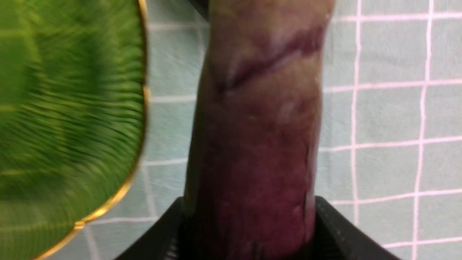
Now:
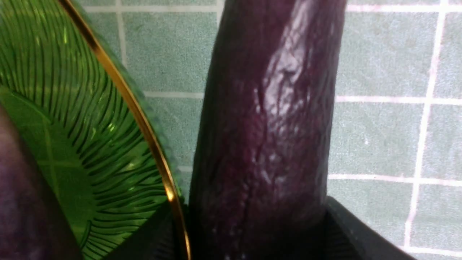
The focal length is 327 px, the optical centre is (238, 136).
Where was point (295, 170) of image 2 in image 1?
moved
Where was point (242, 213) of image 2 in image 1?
moved
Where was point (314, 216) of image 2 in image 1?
on the gripper
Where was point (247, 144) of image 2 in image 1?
moved
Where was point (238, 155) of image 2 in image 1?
moved
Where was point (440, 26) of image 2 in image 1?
out of view
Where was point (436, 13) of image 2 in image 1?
out of view
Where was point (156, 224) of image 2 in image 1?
on the gripper
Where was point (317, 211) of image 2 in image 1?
on the gripper
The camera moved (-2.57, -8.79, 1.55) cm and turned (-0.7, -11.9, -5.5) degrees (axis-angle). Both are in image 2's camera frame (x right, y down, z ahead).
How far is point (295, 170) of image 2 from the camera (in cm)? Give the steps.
Match in image 1: it moved, so can't triangulate
Depth by eye ≈ 8.9 cm
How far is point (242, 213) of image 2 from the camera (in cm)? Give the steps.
Match in image 1: it moved, so can't triangulate
Depth by eye ≈ 8.9 cm
